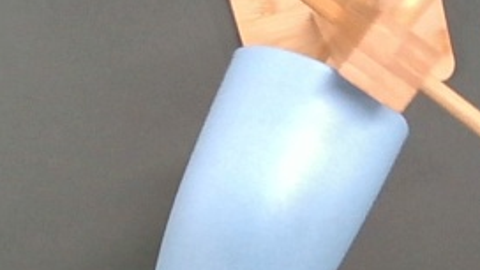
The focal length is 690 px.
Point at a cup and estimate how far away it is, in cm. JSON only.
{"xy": [293, 156], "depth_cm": 24.4}
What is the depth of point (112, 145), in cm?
57.8
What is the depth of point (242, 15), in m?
0.539
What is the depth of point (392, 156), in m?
0.269
